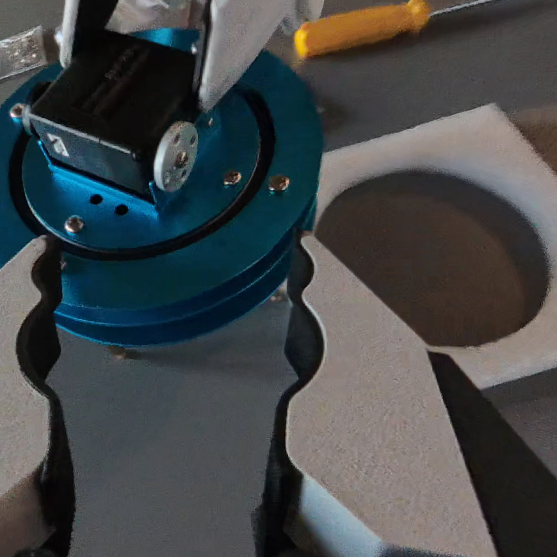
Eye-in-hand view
Quick one: depth of the white foam sheet seen at (528, 174) in mm? Roughly is fine. Just the number. Answer: 244
What distance is there between the spot at pixel (292, 499) and the white foam sheet seen at (528, 174) in mm? Roughly is fine. Just the number. Answer: 211
Tell me the distance from the viewpoint to the horn seen at (175, 159). Report lengths in mm. Roughly is fine. Just the number. Answer: 141
Which has the larger distance to the camera, the spot at pixel (553, 205) or the spot at pixel (77, 261)? Answer: spot at pixel (553, 205)
Estimate depth: the spot at pixel (99, 515). Report lengths in mm. Roughly is fine. Just the number. Answer: 179
